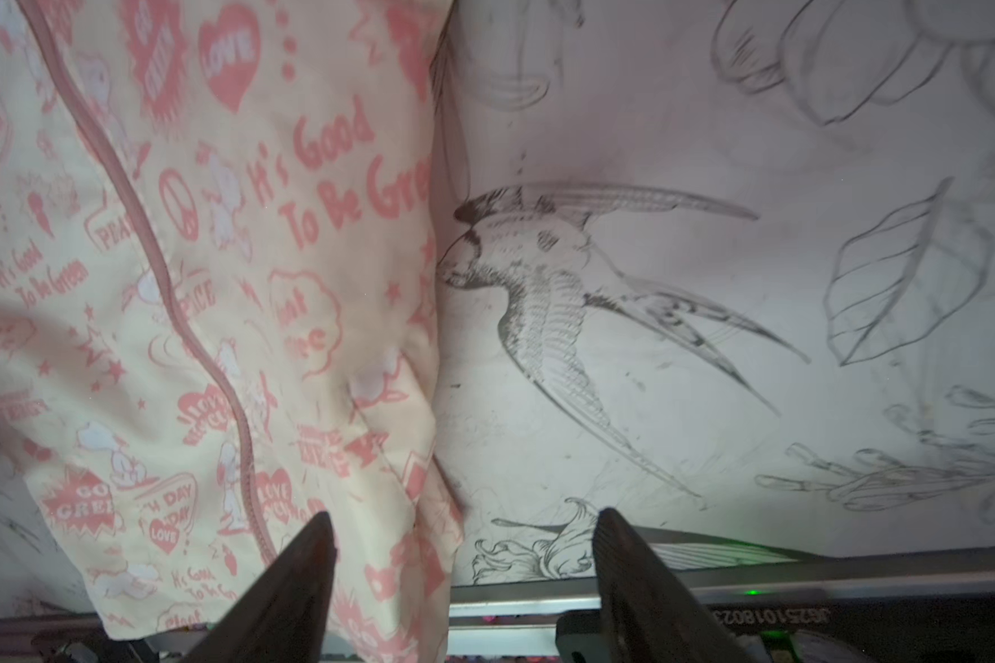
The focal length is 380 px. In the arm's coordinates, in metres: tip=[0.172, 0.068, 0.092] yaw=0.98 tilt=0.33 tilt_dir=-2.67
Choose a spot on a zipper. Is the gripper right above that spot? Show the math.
Zipper: pixel (45, 40)
Where the gripper would land: (521, 378)
Error right in the image ≈ -0.242 m
Error up in the image ≈ 0.141 m
Image right, in the arm's axes = (cos(yaw), sin(yaw)) = (cos(0.98), sin(0.98)) = (0.557, 0.830)
Image up, in the arm's axes = (-sin(yaw), cos(yaw)) = (-0.830, 0.557)
Move = error right × image right + error up × image up = -0.242 × (0.557, 0.830) + 0.141 × (-0.830, 0.557) = (-0.252, -0.122) m
New position = tip + move = (0.172, 0.068) + (-0.252, -0.122) = (-0.080, -0.054) m
Length of the move = √((-0.252)² + (-0.122)²) = 0.280 m
Lined up (within 0.02 m)? 0.280 ≥ 0.02, so no
